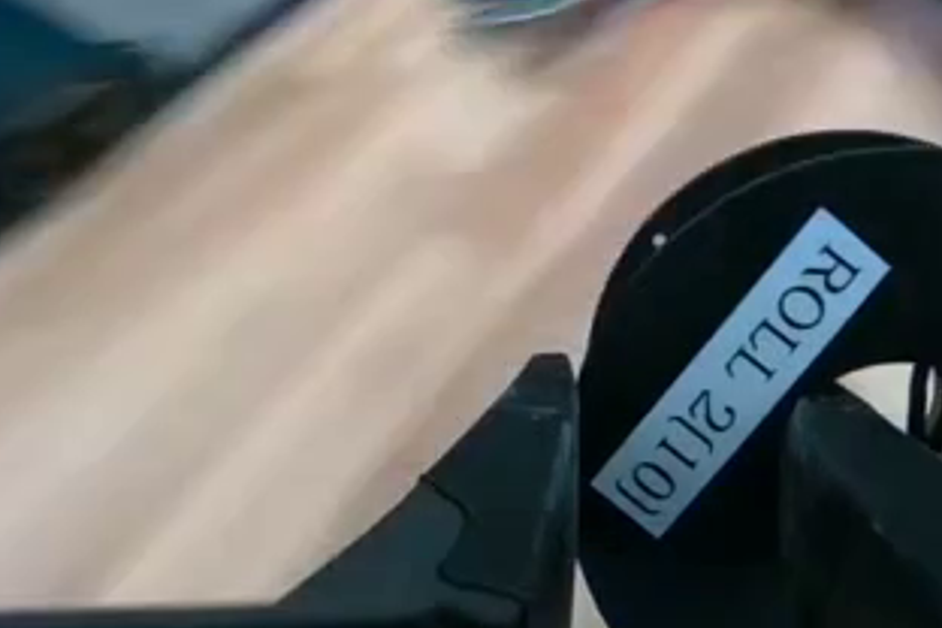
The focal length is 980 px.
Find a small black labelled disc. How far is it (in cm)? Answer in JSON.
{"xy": [886, 258], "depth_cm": 10.7}
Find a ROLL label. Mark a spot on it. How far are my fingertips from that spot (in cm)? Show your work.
Where the fingertips would meet: at (680, 403), depth: about 10.9 cm
ROLL label: at (825, 276), depth: about 10.7 cm
Ahead = object depth - fingertip depth = 10.7 - 10.9 = -0.2 cm
Right of the fingertips: about 1.6 cm
Down from the fingertips: about -1.4 cm
Total distance = sqrt(ahead^2 + right^2 + down^2) = sqrt((-0.2)^2 + 1.6^2 + (-1.4)^2) = 2.1 cm
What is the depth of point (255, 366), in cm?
40.9
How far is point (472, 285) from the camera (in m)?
0.450
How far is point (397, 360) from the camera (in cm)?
42.1
